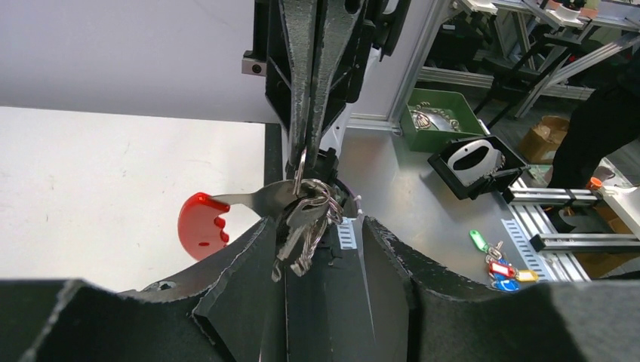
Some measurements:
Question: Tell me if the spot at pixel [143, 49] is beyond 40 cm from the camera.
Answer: yes

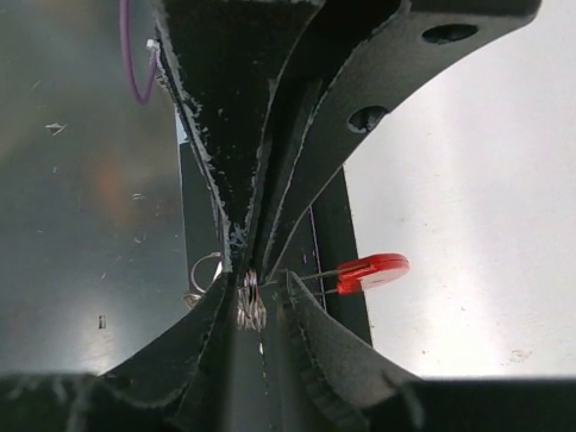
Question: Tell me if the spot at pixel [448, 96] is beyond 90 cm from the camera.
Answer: no

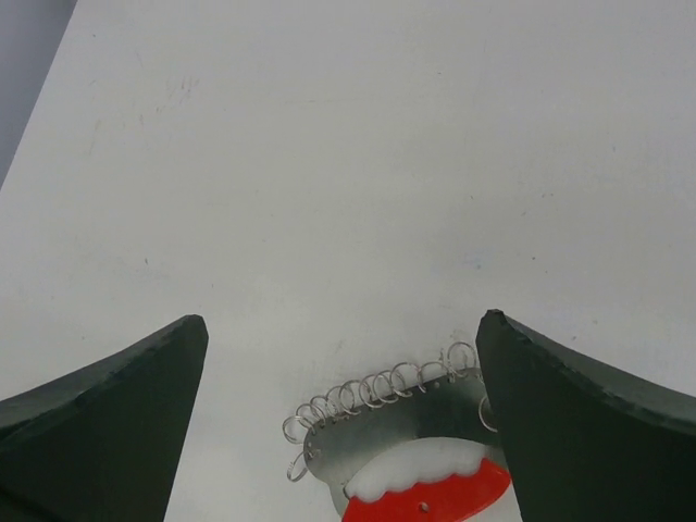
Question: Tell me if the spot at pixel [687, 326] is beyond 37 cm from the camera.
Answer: no

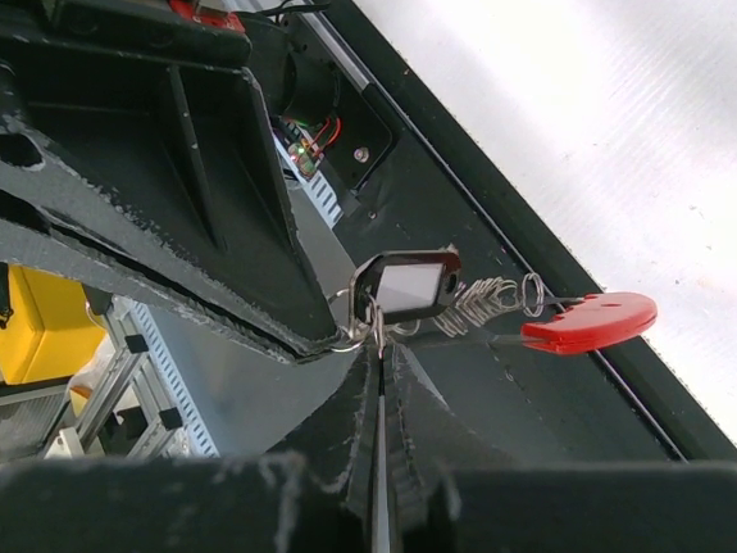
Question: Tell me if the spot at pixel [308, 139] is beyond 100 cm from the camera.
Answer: no

